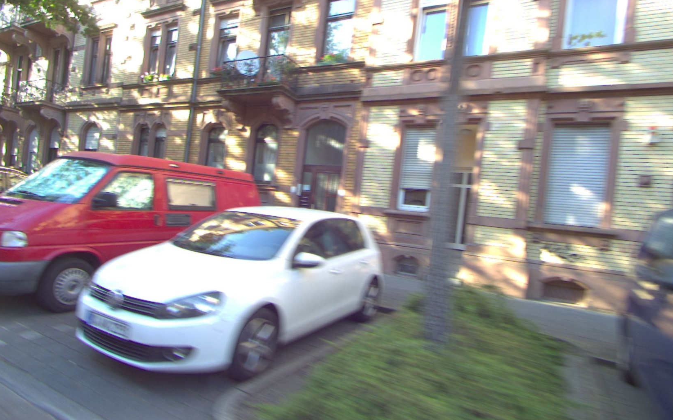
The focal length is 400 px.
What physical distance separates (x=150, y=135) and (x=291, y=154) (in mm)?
6503

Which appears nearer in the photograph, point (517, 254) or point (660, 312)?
point (660, 312)

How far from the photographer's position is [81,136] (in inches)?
680

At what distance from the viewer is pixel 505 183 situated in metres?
9.24

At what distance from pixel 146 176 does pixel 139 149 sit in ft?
37.4

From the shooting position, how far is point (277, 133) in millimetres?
13291

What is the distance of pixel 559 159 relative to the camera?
9.12 metres

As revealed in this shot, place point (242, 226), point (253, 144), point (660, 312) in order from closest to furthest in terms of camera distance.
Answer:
point (660, 312) < point (242, 226) < point (253, 144)

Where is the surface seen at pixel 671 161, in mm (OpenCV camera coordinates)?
(6443, -889, 8078)

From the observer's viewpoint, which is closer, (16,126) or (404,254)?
(404,254)

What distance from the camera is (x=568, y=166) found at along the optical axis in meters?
9.02

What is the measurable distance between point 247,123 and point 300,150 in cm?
232

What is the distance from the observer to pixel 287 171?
1218 cm

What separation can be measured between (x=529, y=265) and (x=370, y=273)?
5.06 meters

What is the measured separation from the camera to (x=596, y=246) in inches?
334

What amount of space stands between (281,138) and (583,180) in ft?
26.1

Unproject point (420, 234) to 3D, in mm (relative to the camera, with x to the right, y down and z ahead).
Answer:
(2058, 586, 10039)

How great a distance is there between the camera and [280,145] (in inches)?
488

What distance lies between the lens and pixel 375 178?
35.0 ft

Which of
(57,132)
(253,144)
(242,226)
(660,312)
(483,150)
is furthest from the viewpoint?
(57,132)

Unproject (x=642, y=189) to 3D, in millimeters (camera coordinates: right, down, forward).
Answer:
(6035, -385, 8228)

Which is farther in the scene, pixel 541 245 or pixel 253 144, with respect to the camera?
pixel 253 144

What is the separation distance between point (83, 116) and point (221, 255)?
1712 cm
